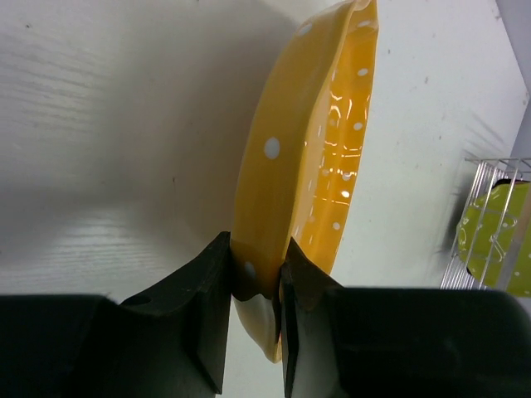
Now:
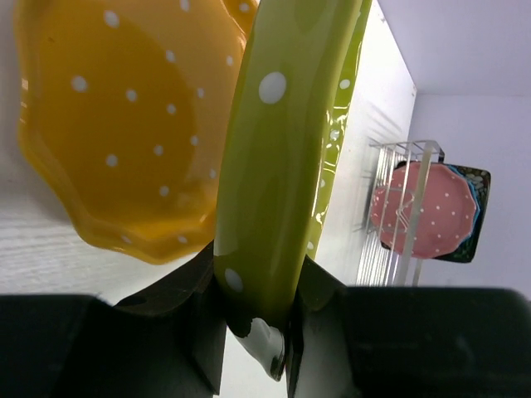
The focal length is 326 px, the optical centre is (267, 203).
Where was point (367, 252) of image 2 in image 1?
[450, 277]
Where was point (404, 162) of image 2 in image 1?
[505, 181]
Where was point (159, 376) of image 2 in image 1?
on the gripper
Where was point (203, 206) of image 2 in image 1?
hidden
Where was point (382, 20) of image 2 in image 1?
[497, 17]
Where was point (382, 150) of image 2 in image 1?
[481, 165]
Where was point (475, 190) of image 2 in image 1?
out of view
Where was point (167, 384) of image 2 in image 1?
on the gripper
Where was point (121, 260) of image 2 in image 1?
hidden
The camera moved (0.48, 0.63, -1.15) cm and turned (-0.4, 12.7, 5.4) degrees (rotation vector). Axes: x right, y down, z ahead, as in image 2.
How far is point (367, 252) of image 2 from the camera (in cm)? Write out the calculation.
Same point in image 1: (450, 277)
Lens distortion: small
Without the rotation = (450, 277) rotated by (0.4, -12.7, -5.4) degrees = (369, 255)
Disparity in y = 255 - 252 = 3 px, too small to triangulate
Depth by eye ≈ 75.4 cm
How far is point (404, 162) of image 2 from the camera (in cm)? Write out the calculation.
Same point in image 1: (505, 181)
Lens distortion: small
Without the rotation = (505, 181) rotated by (0.4, -12.7, -5.4) degrees = (406, 165)
Disparity in y = 165 - 162 = 3 px, too small to triangulate
Depth by eye ≈ 65.8 cm
